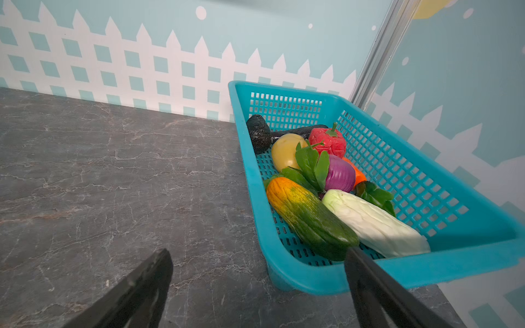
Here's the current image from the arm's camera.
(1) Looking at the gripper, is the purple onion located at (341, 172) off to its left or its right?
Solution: Pretty sure it's right.
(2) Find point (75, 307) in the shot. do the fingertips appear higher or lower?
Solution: The fingertips are higher in the shot.
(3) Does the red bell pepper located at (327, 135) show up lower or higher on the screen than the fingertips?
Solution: The red bell pepper located at (327, 135) is higher in the picture.
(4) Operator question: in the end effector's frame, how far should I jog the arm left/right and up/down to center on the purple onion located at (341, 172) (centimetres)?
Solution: The alignment correction needed for the purple onion located at (341, 172) in the end effector's frame is 12.6 centimetres to the right and 5.3 centimetres down.
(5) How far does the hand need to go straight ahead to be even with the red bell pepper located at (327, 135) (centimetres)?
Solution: I'd say 24.4 centimetres.
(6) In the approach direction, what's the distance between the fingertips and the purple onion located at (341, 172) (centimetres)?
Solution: 16.7 centimetres.
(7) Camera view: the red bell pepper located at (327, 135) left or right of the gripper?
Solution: Confirmed: right.
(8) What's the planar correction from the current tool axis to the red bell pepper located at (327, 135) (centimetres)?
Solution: Move the gripper 12.7 centimetres to the right and 2.9 centimetres down.
